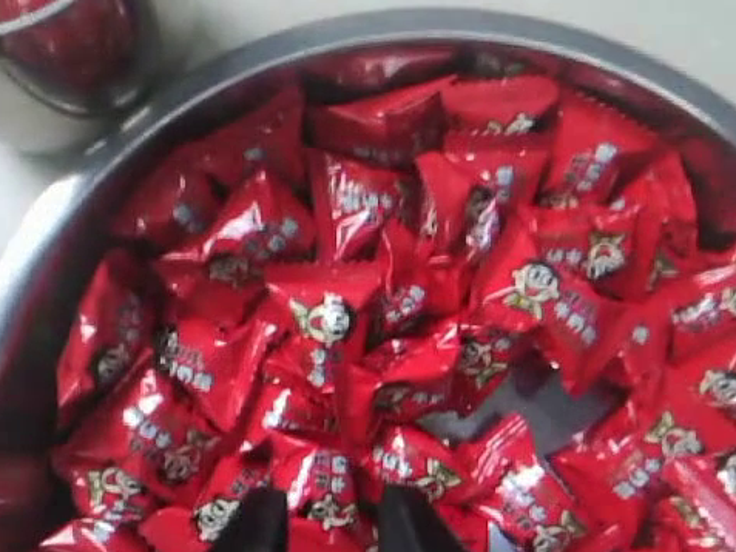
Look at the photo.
The cup at column 34, row 73 stays still: does the gripper need to go right to line up with it? True or false? Answer: false
When the cup at column 34, row 73 is moved to the red candy at column 113, row 327, is the motion up or down in the image? Answer: down
is the red candy at column 113, row 327 left of my fingertips? True or false? Answer: true
